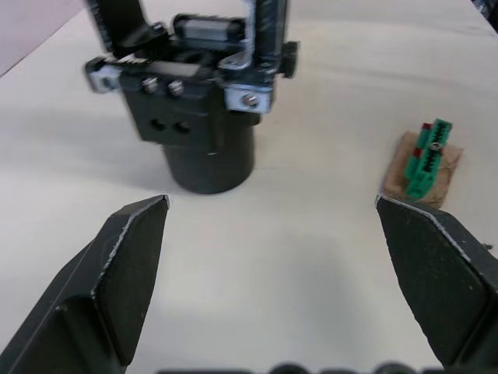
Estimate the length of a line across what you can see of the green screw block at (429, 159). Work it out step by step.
True span ≈ 1.4 cm
Opposite edges: (412, 154), (439, 163)
Apparent span = √((439 - 412)² + (163 - 154)²) = 28 px
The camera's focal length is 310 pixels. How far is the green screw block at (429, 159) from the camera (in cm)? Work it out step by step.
Distance from the camera = focal length × true span / apparent span = 310 × 1.4 / 28 = 15.5 cm
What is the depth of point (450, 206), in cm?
13.8
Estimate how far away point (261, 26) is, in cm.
9.1
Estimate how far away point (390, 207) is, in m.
0.092
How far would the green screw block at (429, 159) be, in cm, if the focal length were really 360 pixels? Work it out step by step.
Distance from the camera = focal length × true span / apparent span = 360 × 1.4 / 28 = 18.0 cm
